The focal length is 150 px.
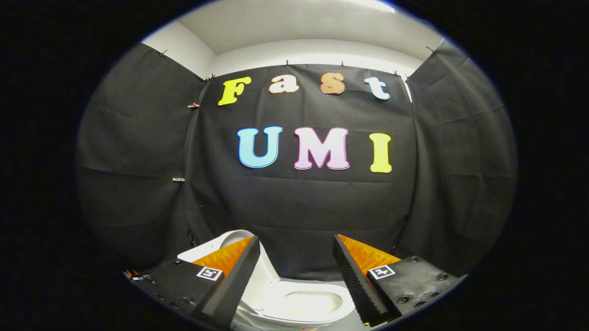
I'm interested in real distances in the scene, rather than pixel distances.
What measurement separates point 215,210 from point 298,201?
1.979ft

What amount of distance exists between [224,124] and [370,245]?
1448 mm

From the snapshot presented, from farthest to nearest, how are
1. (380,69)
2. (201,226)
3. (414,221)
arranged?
(380,69) > (201,226) > (414,221)

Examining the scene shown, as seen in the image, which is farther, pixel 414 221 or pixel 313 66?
pixel 313 66

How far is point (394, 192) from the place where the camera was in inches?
31.55

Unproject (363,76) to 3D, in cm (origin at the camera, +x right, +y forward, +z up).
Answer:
(62.9, 108.7, 95.4)

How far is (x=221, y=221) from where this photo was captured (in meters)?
0.942

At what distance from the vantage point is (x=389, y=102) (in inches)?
38.40

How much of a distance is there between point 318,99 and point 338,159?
54.7cm

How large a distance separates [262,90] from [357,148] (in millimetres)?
921

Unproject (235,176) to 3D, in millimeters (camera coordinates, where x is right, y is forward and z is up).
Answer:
(-389, 950, -76)

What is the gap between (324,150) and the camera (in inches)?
36.07

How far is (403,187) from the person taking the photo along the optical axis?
2.616 feet

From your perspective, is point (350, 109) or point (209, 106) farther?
point (209, 106)

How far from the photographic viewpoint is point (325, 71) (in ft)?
3.732

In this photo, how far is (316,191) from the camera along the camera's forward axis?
0.866 m

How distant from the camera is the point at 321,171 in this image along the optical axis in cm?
88.7

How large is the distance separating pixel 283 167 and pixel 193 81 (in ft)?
4.940

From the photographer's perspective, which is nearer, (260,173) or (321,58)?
(260,173)

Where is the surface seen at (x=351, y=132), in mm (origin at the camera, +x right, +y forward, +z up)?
(366, 931, 249)

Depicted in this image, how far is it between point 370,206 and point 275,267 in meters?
0.795

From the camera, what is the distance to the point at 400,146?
2.826 feet

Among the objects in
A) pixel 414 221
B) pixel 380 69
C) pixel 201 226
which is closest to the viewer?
pixel 414 221
